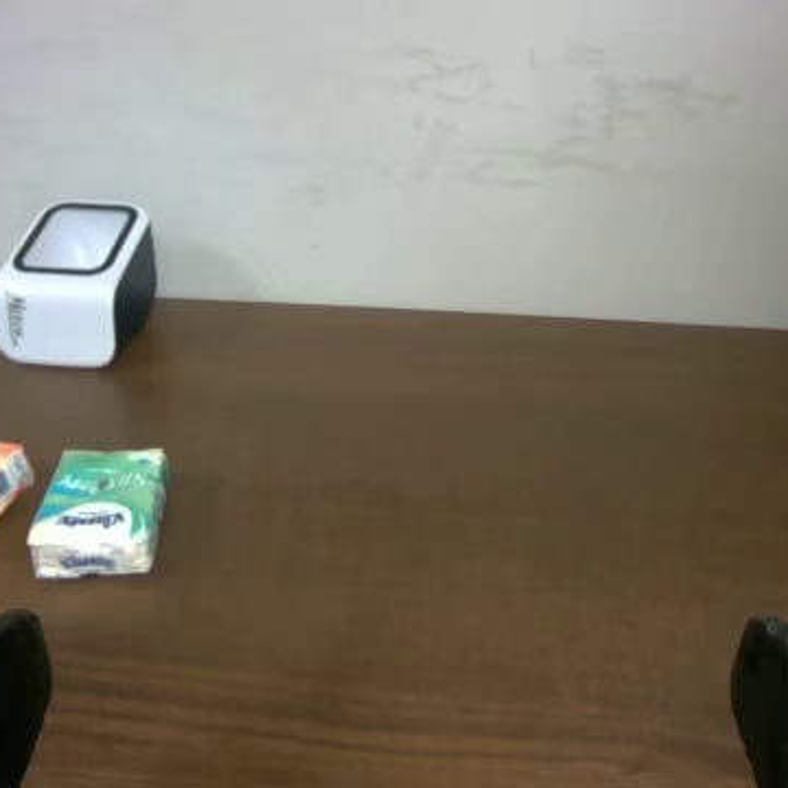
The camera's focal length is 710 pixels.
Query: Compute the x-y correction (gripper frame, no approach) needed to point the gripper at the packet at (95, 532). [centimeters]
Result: 13.4 cm left, 12.1 cm down
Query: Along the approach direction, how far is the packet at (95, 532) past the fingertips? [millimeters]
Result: Around 193 mm
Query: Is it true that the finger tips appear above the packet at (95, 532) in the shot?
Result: No
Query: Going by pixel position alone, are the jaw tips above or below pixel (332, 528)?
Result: Below
